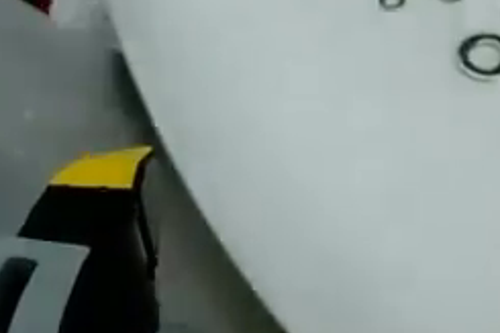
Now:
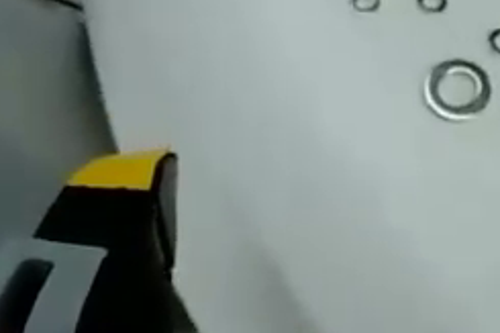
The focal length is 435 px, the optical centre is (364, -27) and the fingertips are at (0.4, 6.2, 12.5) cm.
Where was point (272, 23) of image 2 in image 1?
[307, 25]
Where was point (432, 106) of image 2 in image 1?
[464, 70]
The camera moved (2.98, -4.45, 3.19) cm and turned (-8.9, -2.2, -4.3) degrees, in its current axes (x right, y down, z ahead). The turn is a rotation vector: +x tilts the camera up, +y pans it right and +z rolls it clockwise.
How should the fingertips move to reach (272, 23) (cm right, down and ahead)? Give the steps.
Same point in image 1: (307, 25)
Lens distortion: small
With the camera's turn undone = (307, 25) rotated by (8.9, 2.2, 4.3) degrees = (323, -47)
Parallax in y = -47 - 23 = -70 px
Pixels from centre = -47 - (-27) = -20 px
Depth = (focal length × move down - pixels from centre × move ahead) / parallax = (435 × (-4.45) - (-20) × 3.19) / (-70) = (-1935.75 - (-63.8)) / (-70) = -1871.95 / (-70) = 26.7 cm
Right of the camera ≈ -5.8 cm
Down from the camera ≈ 3.2 cm
Offset = (right, down, depth) - fingertips = (-5.8, 3.2, 26.7) - (0.4, 6.2, 12.5) = (-6.2, -3.0, 14.2) cm
Between the fingers? no
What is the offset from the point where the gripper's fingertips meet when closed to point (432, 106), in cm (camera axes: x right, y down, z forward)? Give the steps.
Same point in image 1: (464, 70)
Lens distortion: small
With the camera's turn undone = (464, 70) rotated by (8.9, 2.2, 4.3) degrees = (474, 9)
Parallax in y = 9 - 106 = -97 px
Pixels from centre = 9 - (-27) = 36 px
Depth = (focal length × move down - pixels from centre × move ahead) / parallax = (435 × (-4.45) - 36 × 3.19) / (-97) = (-1935.75 - 114.84) / (-97) = -2050.59 / (-97) = 21.1 cm
Right of the camera ≈ 3.5 cm
Down from the camera ≈ 6.8 cm
Offset = (right, down, depth) - fingertips = (3.5, 6.8, 21.1) - (0.4, 6.2, 12.5) = (3.1, 0.6, 8.6) cm
Between the fingers? no
